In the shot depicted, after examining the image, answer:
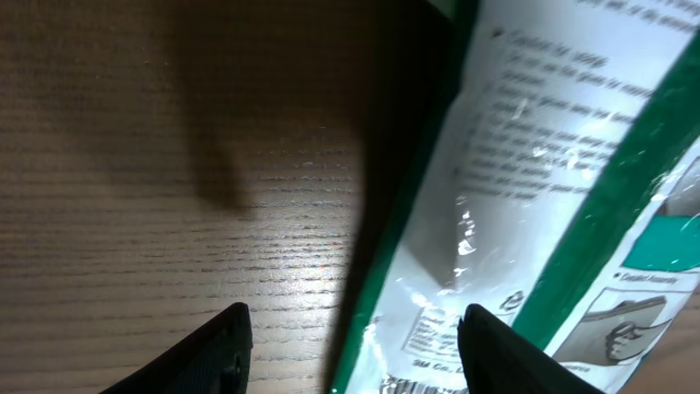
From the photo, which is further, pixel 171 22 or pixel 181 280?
pixel 181 280

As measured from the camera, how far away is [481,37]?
7.8cm

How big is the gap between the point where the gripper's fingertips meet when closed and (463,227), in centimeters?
4.1

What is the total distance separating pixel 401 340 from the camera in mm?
121

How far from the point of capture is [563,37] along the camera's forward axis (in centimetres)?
7.7

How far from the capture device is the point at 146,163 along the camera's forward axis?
0.11m

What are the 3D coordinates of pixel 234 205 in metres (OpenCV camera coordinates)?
(-0.039, 0.002, 0.119)

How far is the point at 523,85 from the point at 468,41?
16 mm

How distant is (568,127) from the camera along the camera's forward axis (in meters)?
0.09

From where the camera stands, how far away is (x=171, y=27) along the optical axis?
3.90 inches

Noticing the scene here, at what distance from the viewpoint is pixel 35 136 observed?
10.1cm

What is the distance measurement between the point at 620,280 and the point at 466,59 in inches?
3.95

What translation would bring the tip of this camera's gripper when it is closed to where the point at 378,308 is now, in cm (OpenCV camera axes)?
(1.0, 0.3, 2.3)

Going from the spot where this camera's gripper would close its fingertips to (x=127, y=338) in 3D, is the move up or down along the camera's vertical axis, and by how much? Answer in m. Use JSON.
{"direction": "down", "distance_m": 0.018}

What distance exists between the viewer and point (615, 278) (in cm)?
12.1

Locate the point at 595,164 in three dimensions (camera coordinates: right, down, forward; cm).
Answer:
(6.6, -0.9, 9.5)

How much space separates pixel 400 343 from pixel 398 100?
83mm

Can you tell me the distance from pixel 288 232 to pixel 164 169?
4.5 centimetres

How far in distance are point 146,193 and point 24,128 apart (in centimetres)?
3.5

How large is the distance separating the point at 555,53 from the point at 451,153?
0.03 meters

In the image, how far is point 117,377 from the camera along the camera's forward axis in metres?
0.13

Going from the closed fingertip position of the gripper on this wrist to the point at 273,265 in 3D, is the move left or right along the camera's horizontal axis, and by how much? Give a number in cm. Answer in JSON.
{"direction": "left", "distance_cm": 2.7}

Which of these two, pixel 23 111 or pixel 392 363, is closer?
pixel 23 111

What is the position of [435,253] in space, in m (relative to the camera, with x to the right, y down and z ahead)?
(0.025, 0.016, 0.105)

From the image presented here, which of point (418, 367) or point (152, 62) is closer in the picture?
point (152, 62)
